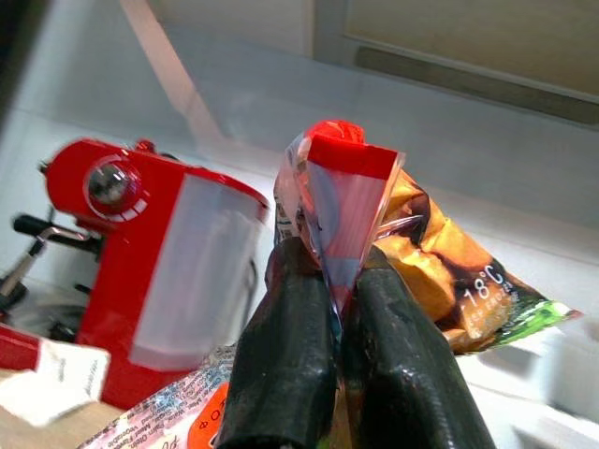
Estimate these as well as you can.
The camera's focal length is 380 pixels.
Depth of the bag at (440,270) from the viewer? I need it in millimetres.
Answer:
107 millimetres.
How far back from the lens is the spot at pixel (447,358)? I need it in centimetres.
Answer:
6.0 centimetres.
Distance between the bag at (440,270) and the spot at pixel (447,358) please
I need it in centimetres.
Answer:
5.0 centimetres.
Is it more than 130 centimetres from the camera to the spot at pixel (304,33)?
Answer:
No.
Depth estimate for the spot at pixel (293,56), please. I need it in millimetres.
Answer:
644 millimetres.
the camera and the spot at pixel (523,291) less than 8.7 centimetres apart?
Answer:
No.
